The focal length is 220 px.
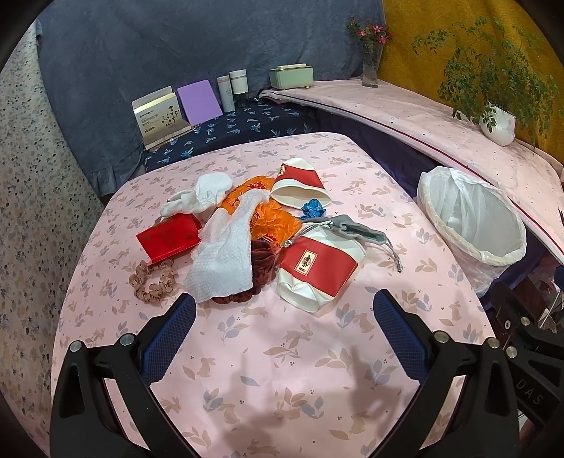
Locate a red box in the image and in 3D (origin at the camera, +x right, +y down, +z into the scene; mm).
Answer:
[169,237], at (-164, 13, 283)

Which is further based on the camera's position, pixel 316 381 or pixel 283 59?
pixel 283 59

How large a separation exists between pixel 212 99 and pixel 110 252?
84.5 centimetres

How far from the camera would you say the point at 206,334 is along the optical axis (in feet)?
0.686

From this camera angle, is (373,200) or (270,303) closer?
(270,303)

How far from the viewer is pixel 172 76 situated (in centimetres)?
72.4

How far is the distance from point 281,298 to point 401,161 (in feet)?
2.199

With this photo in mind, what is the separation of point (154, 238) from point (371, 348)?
30.7 cm

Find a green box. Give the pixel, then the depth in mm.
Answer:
(290, 75), 818 mm

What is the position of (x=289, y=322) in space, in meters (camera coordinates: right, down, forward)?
(0.007, 0.098, 0.213)

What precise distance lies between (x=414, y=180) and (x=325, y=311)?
655 mm

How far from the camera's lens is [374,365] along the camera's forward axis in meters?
0.166

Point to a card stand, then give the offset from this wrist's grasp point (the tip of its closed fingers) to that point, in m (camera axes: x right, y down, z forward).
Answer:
[158, 117], offset (-0.554, -0.531, 0.630)

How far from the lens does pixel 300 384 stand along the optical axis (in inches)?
6.46

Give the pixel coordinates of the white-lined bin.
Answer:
(472, 225)

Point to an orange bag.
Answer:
(267, 218)

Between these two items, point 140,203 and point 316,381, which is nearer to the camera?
point 316,381

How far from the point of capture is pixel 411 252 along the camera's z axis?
0.252 metres

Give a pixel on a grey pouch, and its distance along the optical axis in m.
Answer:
[348,229], 0.222 m

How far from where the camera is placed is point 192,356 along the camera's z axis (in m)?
0.190

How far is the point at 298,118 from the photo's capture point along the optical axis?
805 mm

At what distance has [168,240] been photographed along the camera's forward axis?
0.284 metres

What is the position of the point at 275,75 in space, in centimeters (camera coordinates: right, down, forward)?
(-3.3, -71.3, 82.5)
